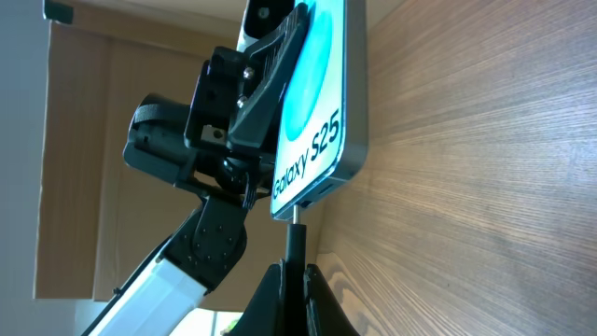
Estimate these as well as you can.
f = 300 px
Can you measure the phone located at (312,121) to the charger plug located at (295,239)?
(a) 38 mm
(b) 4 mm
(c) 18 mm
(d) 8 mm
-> (a) 38 mm
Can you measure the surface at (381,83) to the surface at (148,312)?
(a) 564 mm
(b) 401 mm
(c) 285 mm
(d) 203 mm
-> (a) 564 mm
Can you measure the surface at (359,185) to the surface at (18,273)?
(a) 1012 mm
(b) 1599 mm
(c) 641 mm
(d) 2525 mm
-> (d) 2525 mm
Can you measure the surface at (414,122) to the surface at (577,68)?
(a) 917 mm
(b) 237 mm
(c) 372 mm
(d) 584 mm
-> (b) 237 mm
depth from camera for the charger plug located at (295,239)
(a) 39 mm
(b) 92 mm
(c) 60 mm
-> (b) 92 mm
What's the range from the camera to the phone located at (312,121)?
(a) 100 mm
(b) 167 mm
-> (a) 100 mm
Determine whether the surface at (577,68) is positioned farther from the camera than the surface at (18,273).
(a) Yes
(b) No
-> (b) No
